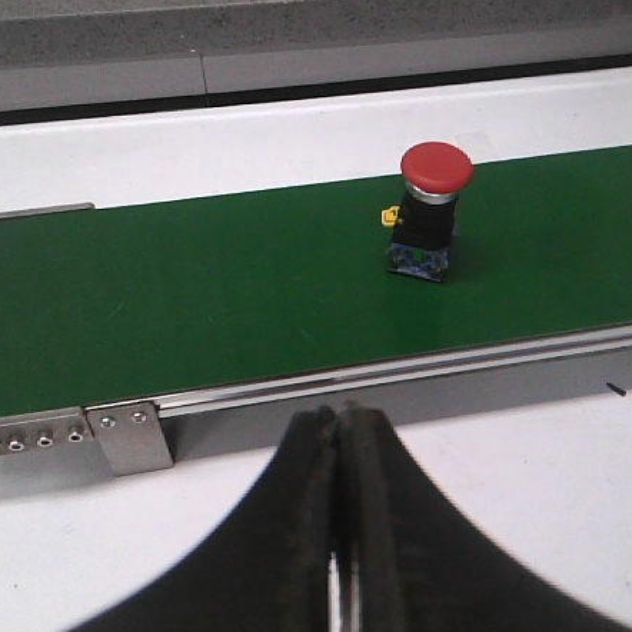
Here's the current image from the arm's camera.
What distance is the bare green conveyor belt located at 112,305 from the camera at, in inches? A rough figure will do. approx. 16 in
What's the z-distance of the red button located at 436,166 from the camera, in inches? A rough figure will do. approx. 14 in
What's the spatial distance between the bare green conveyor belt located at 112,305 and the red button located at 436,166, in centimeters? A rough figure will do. approx. 20 cm
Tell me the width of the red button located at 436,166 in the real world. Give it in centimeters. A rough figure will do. approx. 4 cm
